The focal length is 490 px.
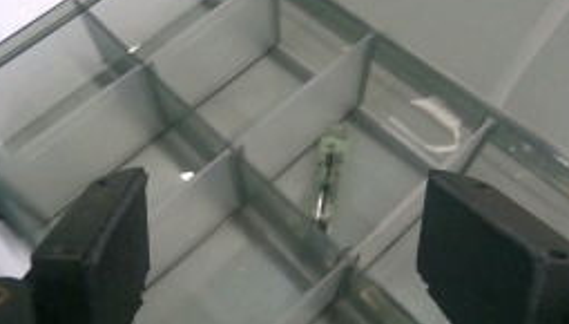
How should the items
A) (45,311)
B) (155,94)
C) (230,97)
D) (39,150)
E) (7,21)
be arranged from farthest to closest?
(7,21), (230,97), (155,94), (39,150), (45,311)

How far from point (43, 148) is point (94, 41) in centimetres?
6.4

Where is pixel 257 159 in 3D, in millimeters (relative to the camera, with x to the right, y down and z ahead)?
(-9, -1, 167)

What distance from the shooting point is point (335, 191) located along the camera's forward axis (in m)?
0.186

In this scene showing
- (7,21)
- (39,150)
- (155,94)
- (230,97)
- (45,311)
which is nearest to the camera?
(45,311)

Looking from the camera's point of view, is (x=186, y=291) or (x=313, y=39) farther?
(x=313, y=39)

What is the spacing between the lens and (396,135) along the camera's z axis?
19.8 centimetres

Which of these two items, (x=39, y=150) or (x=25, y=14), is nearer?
(x=39, y=150)

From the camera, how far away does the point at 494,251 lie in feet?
0.263

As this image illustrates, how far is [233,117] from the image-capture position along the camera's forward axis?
20.5 centimetres

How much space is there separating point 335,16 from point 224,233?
0.089 meters

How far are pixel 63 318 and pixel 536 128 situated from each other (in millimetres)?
188

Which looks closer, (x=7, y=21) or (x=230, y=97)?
(x=230, y=97)

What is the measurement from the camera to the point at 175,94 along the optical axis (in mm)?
162

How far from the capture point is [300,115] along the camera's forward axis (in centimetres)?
17.0

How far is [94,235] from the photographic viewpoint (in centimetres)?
7.1

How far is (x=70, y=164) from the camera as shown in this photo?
6.72 inches

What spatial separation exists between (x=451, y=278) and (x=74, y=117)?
0.416ft

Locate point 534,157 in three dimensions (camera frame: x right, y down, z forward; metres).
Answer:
(0.075, -0.001, 0.153)

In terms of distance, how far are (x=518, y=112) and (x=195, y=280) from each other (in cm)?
14.2

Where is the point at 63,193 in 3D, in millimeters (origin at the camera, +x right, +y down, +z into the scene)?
(-84, 12, 178)

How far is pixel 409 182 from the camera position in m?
0.188

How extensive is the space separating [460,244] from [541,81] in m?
0.149
